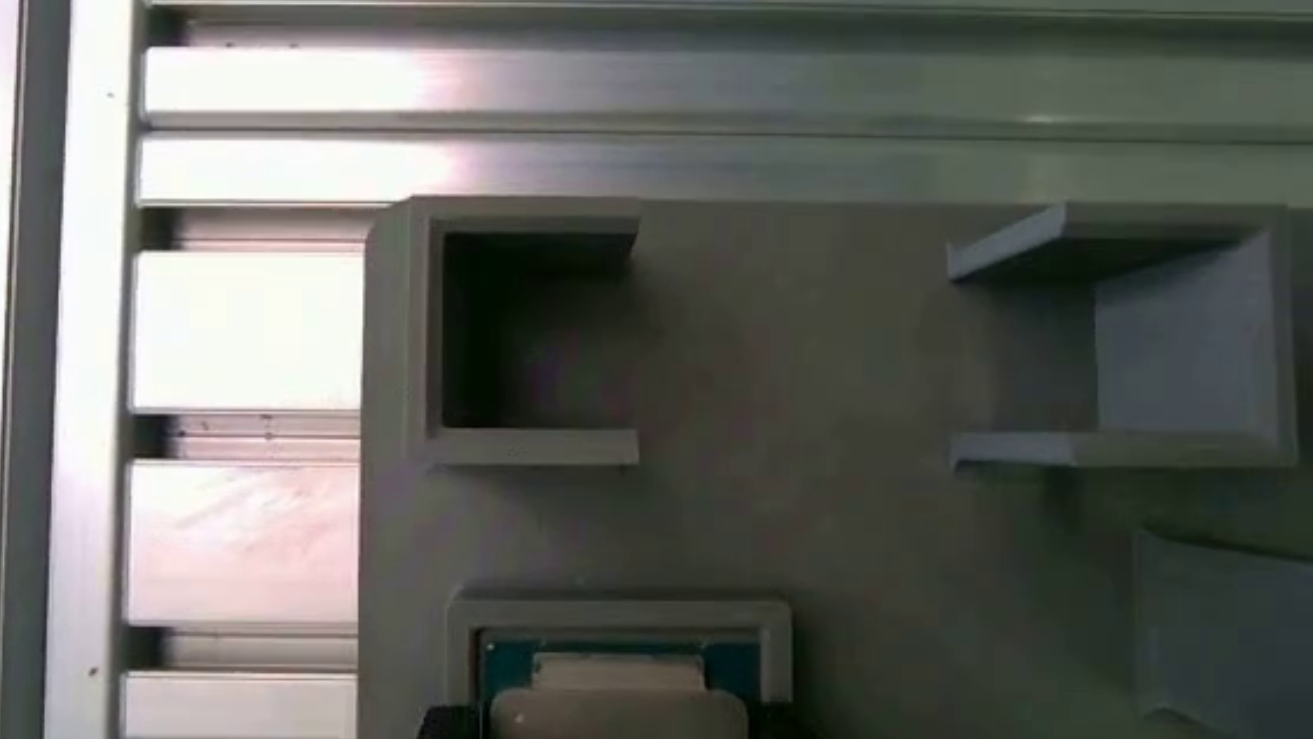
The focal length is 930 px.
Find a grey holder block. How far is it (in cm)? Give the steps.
Location: (1185, 363)
Opposite edges: (1122, 206), (1122, 466)
Apparent size = 466 - 206 = 260 px
Real size ≈ 3.8 cm
Distance from the camera = focal length × real size / apparent size = 930 × 3.8 / 260 = 13.6 cm
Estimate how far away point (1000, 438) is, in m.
0.15
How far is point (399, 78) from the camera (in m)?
0.18
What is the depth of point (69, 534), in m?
0.17
